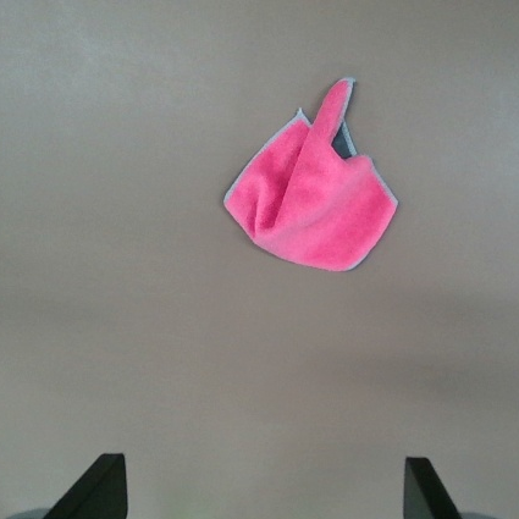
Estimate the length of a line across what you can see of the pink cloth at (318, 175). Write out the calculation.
Real size ~ 16.9 cm
Endpoints: (277, 134), (380, 237)
Apparent size = sqrt((380 - 277)**2 + (237 - 134)**2) = 146 px
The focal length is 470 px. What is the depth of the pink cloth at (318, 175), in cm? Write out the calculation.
Distance = focal length * real size / apparent size = 470 * 16.9 / 146 = 54.4 cm
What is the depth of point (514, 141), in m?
0.55
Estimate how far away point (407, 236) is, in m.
0.58
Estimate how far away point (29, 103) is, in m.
0.53
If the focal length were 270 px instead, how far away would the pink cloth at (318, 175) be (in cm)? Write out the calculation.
Distance = focal length * real size / apparent size = 270 * 16.9 / 146 = 31.3 cm
